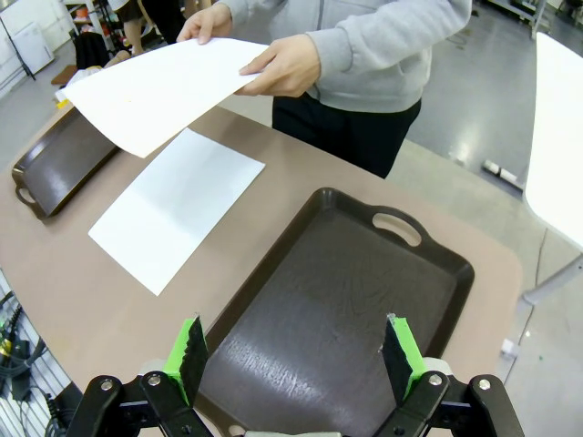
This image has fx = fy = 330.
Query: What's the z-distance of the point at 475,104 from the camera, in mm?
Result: approximately 2006 millimetres
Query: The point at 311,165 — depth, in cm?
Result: approximately 58.9 centimetres
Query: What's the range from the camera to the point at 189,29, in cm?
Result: approximately 49.8 centimetres
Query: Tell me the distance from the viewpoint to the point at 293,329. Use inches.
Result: approximately 17.5 inches
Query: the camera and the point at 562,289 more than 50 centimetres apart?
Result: yep
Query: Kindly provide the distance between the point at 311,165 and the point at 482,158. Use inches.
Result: approximately 64.9 inches
